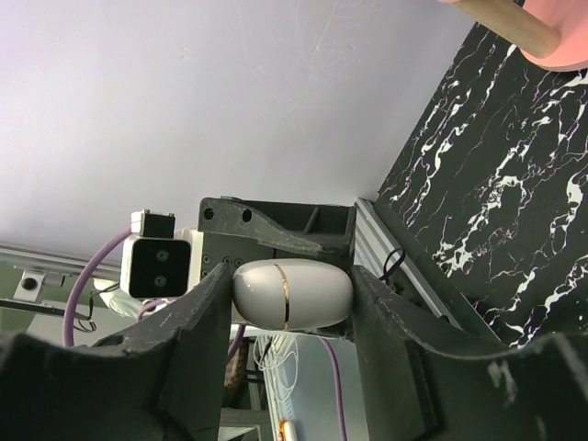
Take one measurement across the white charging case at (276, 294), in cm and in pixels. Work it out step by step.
Real size ≈ 3.5 cm
Opposite edges: (233, 294), (352, 294)
Size in pixels = 352 - 233 = 119 px
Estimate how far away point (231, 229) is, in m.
0.219
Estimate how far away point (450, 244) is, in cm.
51.5
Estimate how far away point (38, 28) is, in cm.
50.5
